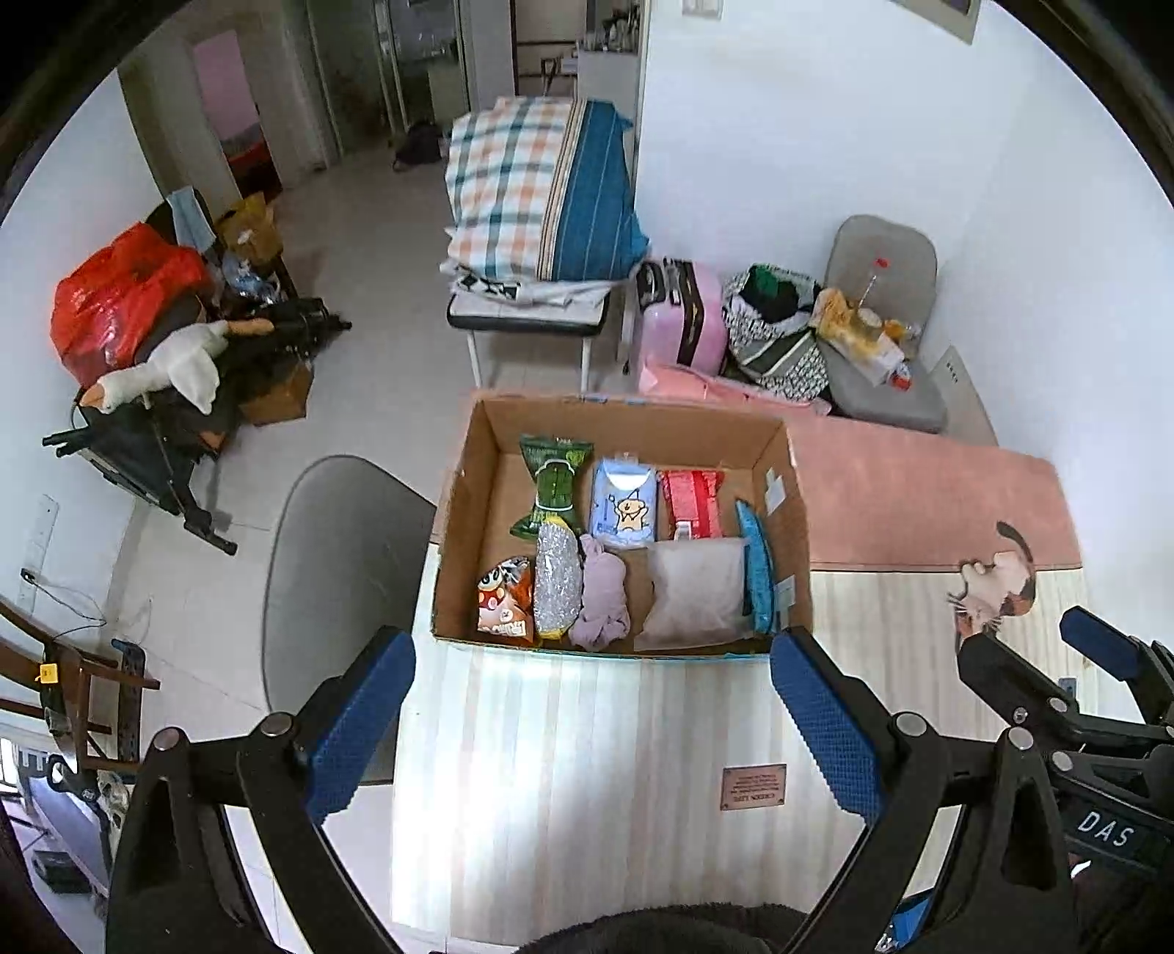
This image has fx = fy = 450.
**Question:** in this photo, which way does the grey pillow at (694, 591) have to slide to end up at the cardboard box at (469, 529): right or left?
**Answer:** Left

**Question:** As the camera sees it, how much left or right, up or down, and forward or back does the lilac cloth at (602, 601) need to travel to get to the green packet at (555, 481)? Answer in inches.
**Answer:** Left by 1.9 inches / up by 4.7 inches / forward by 1.5 inches

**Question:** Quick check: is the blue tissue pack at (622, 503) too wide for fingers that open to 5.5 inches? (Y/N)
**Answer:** N

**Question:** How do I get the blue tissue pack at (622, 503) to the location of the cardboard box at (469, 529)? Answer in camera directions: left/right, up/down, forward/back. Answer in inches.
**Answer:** Left by 6.3 inches / down by 1.0 inches / back by 1.5 inches

